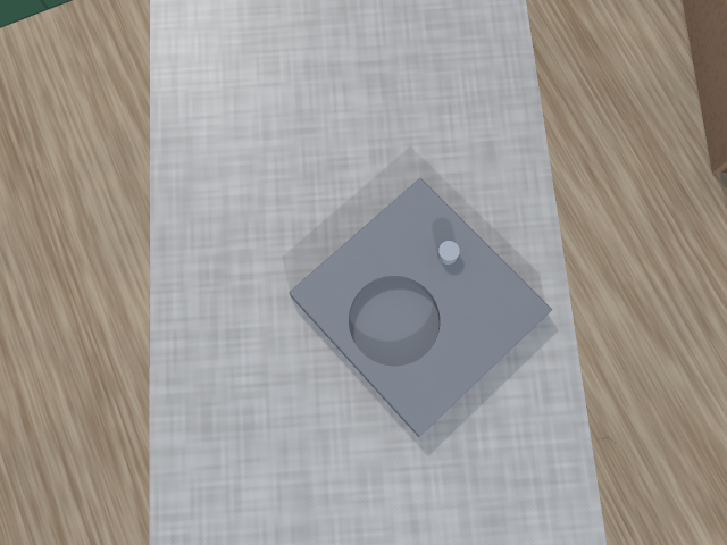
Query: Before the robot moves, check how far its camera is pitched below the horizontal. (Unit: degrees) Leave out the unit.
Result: 76
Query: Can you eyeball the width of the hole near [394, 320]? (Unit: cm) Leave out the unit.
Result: 5.1
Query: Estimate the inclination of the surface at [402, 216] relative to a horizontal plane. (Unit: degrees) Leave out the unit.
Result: 0
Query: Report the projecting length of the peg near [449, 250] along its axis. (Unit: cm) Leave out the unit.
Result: 0.8
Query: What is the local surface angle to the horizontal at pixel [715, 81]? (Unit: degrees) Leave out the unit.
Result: 90
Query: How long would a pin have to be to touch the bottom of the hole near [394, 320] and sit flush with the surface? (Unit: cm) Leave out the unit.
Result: 0.8
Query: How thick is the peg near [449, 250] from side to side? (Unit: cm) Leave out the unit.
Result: 1.2
